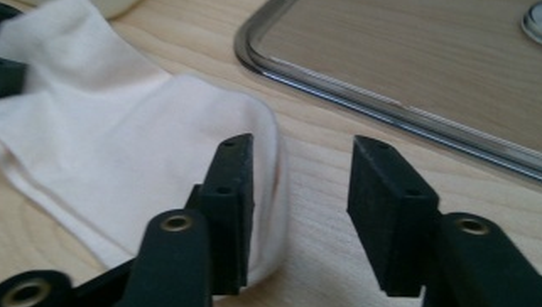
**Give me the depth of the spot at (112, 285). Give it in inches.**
about 2.6 inches

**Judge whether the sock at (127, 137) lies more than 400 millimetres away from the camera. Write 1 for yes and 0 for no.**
0

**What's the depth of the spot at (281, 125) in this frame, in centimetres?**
about 16.7 centimetres

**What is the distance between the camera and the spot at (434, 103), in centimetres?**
about 16.7 centimetres

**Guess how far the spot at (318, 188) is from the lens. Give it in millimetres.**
about 147 millimetres

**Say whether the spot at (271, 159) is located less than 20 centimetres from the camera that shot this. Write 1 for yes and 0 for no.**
1

